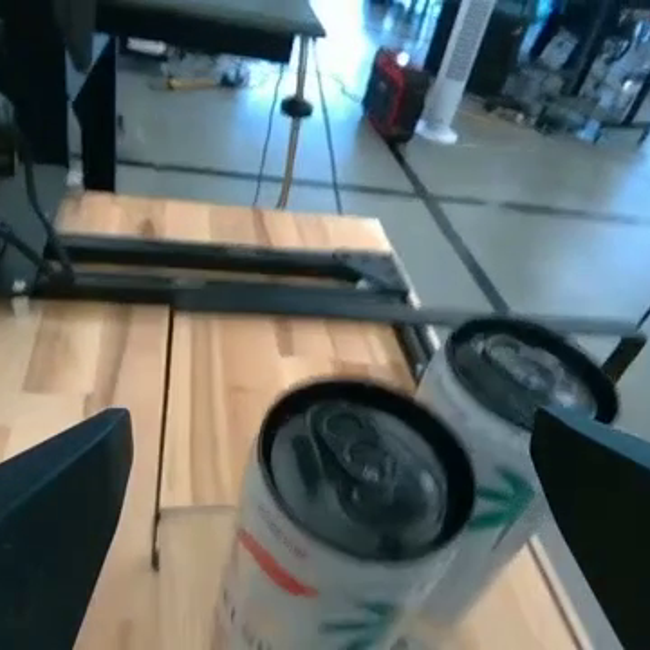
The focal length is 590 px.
the white can near <358, 475> offset from the gripper tips along pointing direction ... 23 millimeters.
Up/down to aim the gripper at the white can near <358, 475> (camera frame) ... Down.
left/right shift for the white can near <358, 475> ... Right: 7 millimeters.
